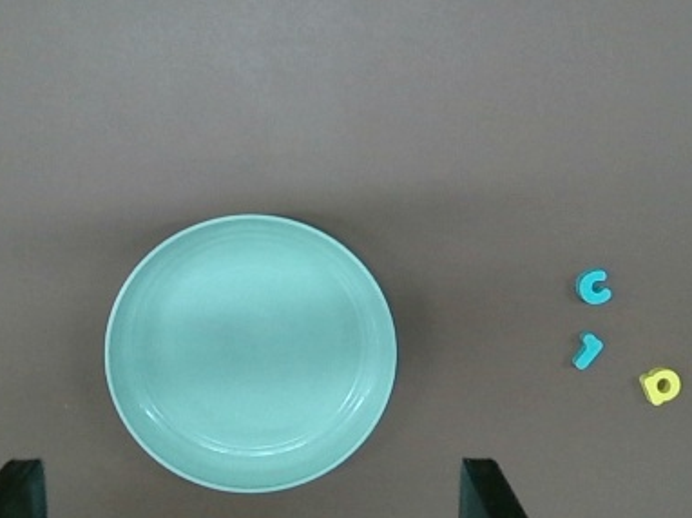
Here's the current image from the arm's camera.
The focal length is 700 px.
In the photo, the green plate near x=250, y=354 is found to the left of the gripper.
The green plate is at a depth of 20 inches.
